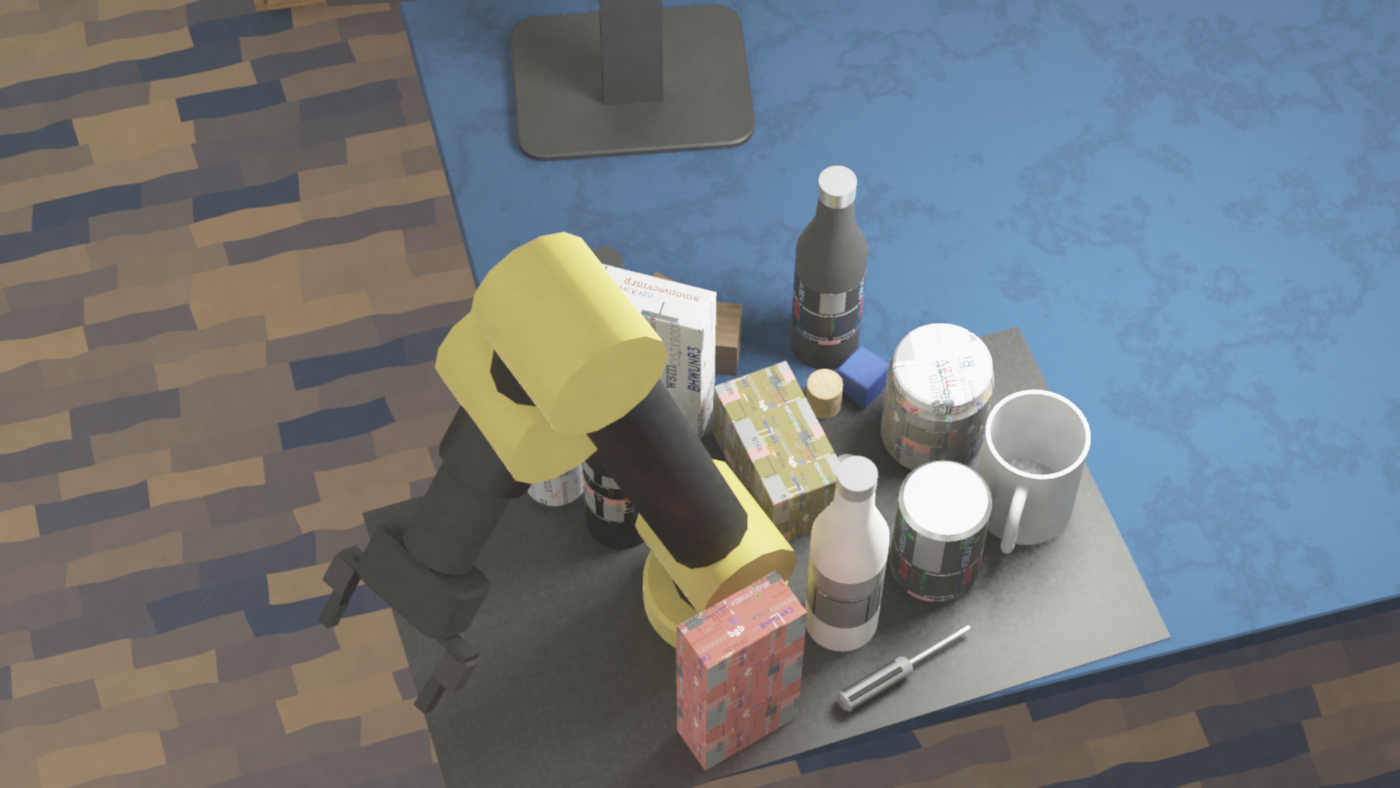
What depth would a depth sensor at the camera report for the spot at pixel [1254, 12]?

Roughly 2.41 m.

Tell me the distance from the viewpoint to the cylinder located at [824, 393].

Roughly 2.14 m.

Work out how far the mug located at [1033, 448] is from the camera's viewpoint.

Roughly 2.12 m.

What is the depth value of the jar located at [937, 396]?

Roughly 2.04 m.

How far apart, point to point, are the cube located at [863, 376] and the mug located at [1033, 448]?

Roughly 0.16 m.

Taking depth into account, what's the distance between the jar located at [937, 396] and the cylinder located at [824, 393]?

Roughly 0.13 m.

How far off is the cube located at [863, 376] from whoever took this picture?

Roughly 2.14 m.

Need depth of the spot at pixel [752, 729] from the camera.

Roughly 1.97 m.

